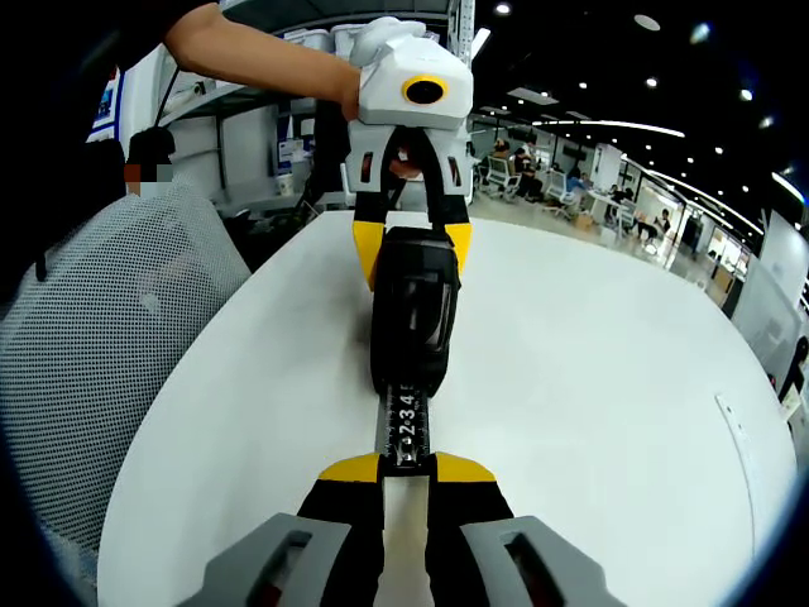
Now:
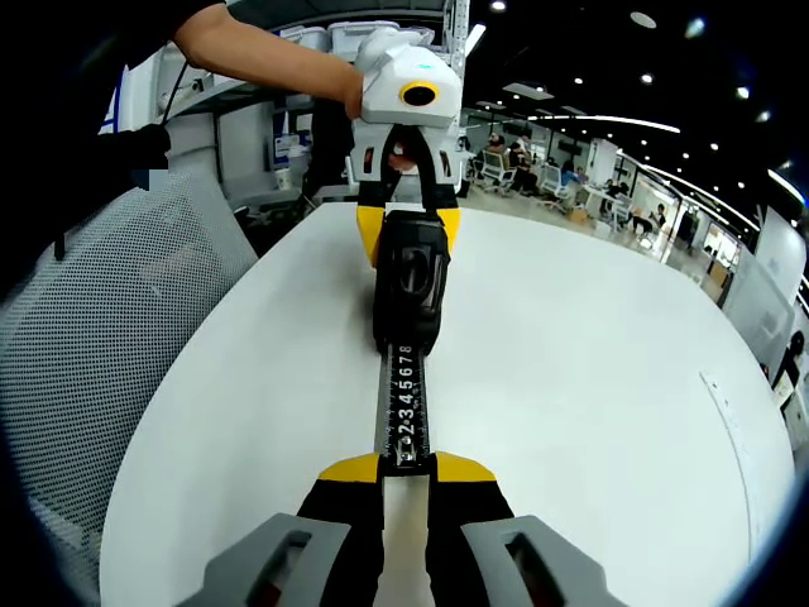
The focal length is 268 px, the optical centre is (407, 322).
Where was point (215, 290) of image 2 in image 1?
[206, 306]
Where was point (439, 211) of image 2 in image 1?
[447, 228]
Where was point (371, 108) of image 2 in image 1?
[369, 106]
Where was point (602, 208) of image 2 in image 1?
[607, 213]
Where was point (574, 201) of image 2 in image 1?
[579, 207]
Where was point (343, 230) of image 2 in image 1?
[341, 244]
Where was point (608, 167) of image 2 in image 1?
[613, 172]
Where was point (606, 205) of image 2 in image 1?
[611, 211]
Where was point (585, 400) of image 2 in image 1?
[602, 440]
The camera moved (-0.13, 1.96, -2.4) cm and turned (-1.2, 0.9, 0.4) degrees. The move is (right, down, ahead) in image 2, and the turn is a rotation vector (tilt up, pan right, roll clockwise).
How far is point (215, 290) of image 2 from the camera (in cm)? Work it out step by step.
In image 1: (206, 306)
Lens distortion: too large to triangulate
Depth ≈ 24.7 cm
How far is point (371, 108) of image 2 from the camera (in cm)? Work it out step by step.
In image 1: (369, 106)
Lens distortion: too large to triangulate
Depth ≈ 14.6 cm
